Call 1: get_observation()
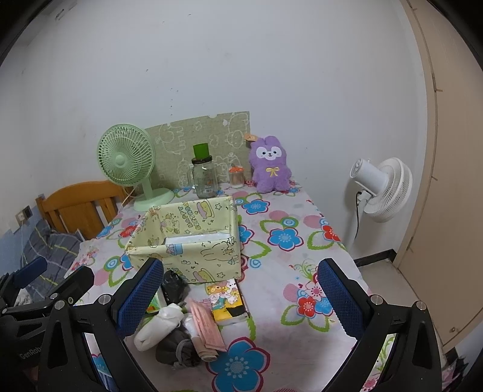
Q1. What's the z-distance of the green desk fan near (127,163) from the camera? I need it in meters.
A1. 0.49 metres.

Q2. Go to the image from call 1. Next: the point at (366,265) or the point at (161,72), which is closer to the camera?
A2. The point at (161,72).

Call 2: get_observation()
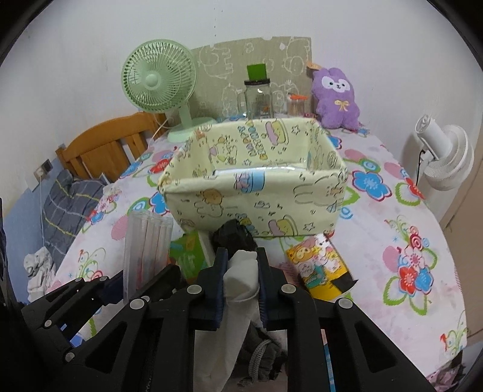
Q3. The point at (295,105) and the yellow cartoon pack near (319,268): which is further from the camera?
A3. The point at (295,105).

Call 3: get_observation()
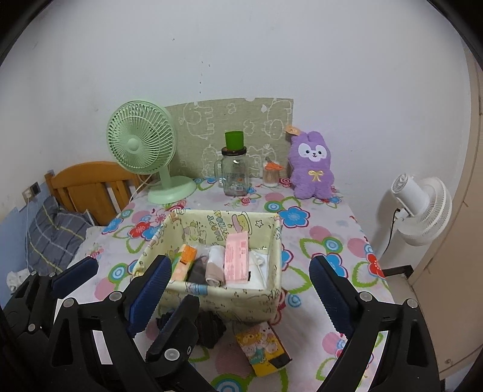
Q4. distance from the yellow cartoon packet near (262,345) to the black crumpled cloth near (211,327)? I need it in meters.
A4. 0.07 metres.

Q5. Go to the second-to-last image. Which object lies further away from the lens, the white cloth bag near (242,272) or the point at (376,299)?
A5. The point at (376,299).

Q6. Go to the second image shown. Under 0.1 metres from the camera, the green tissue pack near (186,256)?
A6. No.

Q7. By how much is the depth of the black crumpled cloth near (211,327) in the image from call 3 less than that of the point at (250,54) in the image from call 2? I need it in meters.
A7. 0.25 metres.

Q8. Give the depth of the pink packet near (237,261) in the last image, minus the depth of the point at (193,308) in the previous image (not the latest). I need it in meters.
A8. 0.23 metres.

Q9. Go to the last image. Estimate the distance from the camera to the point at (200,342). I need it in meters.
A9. 0.20 metres.

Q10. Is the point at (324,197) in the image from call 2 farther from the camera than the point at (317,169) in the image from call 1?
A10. No.

